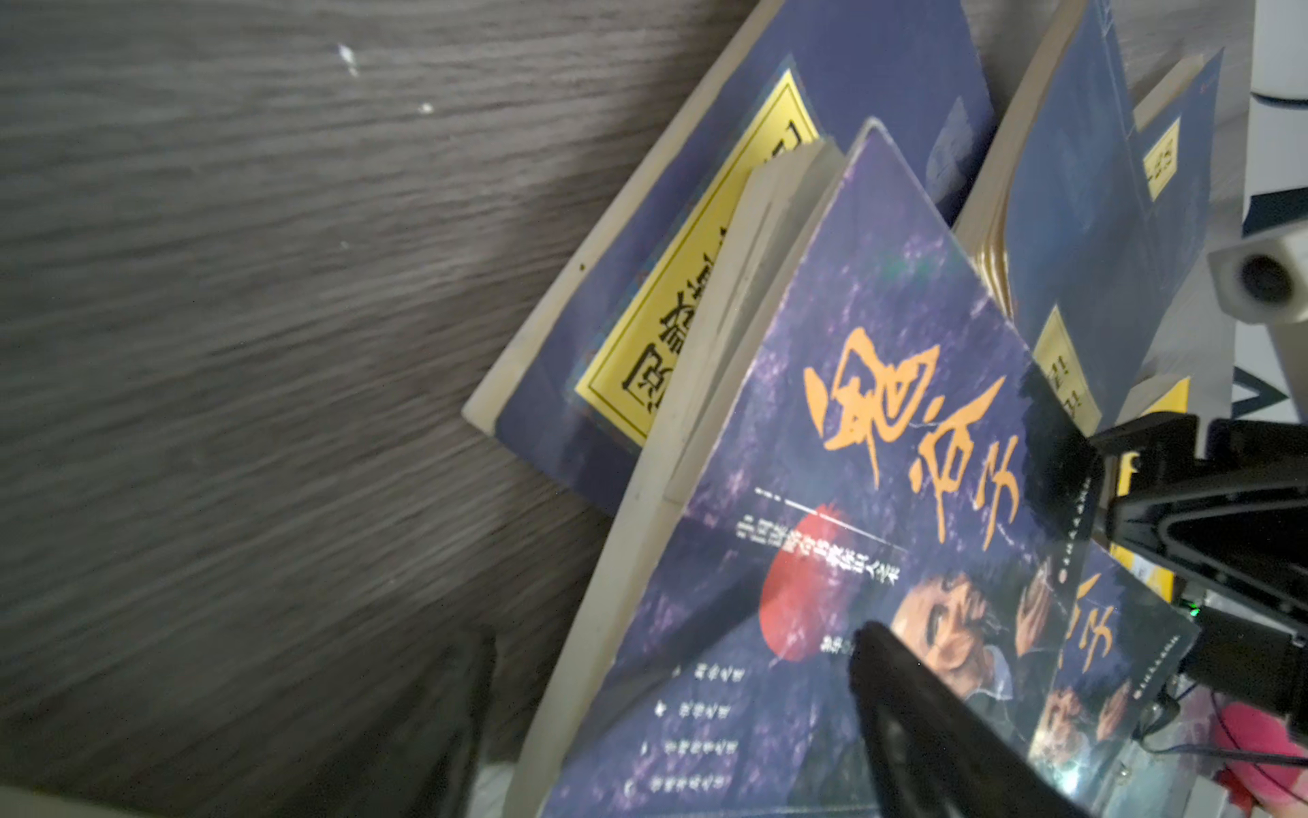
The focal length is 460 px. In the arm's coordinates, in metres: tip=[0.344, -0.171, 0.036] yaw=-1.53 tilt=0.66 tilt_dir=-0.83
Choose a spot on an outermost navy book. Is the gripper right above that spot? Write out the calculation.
Outermost navy book: pixel (896, 487)
Where the gripper would land: (666, 655)
Offset right in the picture ≈ 0.068 m
Offset up in the picture ≈ 0.025 m
Picture right, in the arm's axes = (cos(yaw), sin(yaw)) = (cos(-1.53), sin(-1.53)) = (0.041, -0.999)
Picture up, in the arm's axes = (-sin(yaw), cos(yaw)) = (0.999, 0.041)
Move = offset right × picture right + offset up × picture up = 0.068 × (0.041, -0.999) + 0.025 × (0.999, 0.041) = (0.028, -0.067) m
Goal = tip + move = (0.344, -0.171) + (0.028, -0.067) = (0.372, -0.238) m
Length of the move = √(0.028² + (-0.067)²) = 0.073 m
Lined up (within 0.02 m)? 0.073 ≥ 0.02, so no
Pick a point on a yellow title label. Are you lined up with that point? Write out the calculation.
Yellow title label: pixel (624, 379)
Where the gripper would land: (666, 655)
Offset right in the picture ≈ -0.003 m
Offset up in the picture ≈ 0.053 m
Picture right, in the arm's axes = (cos(yaw), sin(yaw)) = (cos(-1.53), sin(-1.53)) = (0.041, -0.999)
Picture up, in the arm's axes = (-sin(yaw), cos(yaw)) = (0.999, 0.041)
Move = offset right × picture right + offset up × picture up = -0.003 × (0.041, -0.999) + 0.053 × (0.999, 0.041) = (0.053, 0.005) m
Goal = tip + move = (0.344, -0.171) + (0.053, 0.005) = (0.397, -0.166) m
Length of the move = √(0.053² + 0.005²) = 0.053 m
Lined up (within 0.02 m)? 0.053 ≥ 0.02, so no
